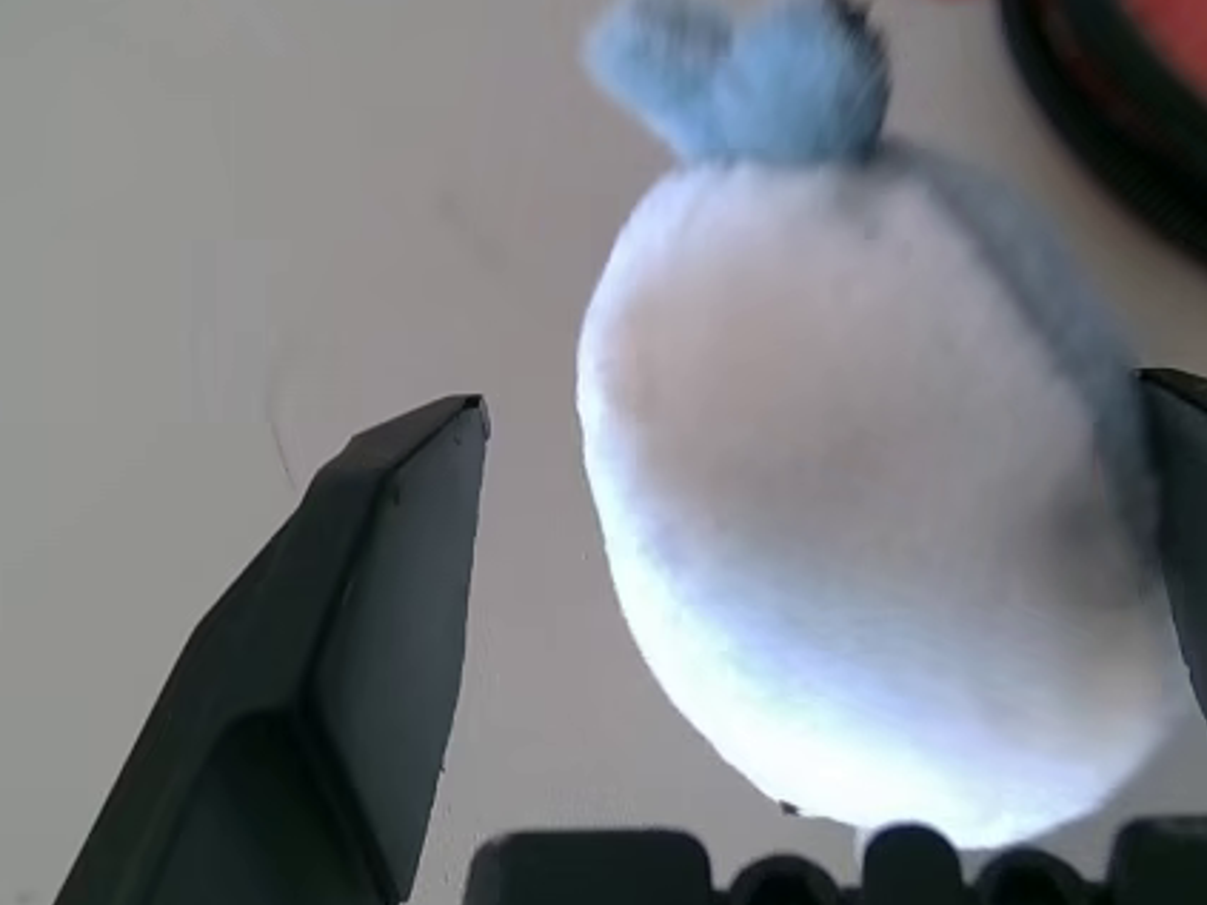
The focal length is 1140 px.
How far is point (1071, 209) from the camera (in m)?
0.224
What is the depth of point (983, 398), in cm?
12.2
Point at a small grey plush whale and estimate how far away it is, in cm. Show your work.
Position in the image: (863, 432)
Endpoints: (587, 448), (1135, 373)
Size in the image = sqrt((1135 - 587)^2 + (448 - 373)^2) = 553 px
Actual size ≈ 6.3 cm
Depth = focal length * actual size / size in the image = 1140 * 6.3 / 553 = 13.0 cm
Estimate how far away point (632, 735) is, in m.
0.189
